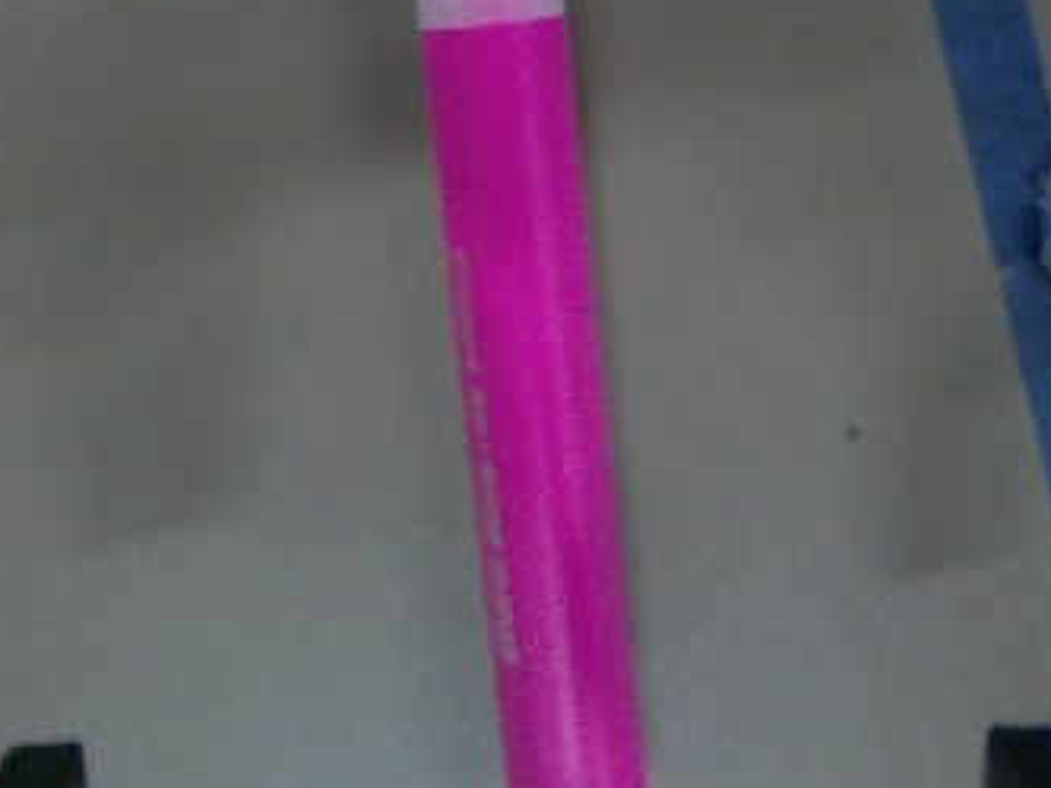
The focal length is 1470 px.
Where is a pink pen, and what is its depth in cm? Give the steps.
Pixel: (527, 431)
Edges: (452, 286), (593, 271)
Size in pixels = √((593 − 452)² + (286 − 271)²) = 142 px
Physical size ≈ 1.5 cm
Distance from the camera = focal length × physical size ÷ size in pixels = 1470 × 1.5 ÷ 142 = 15.5 cm
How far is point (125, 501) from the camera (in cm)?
17.1
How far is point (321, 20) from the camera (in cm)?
16.2
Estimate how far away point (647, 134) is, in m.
0.162
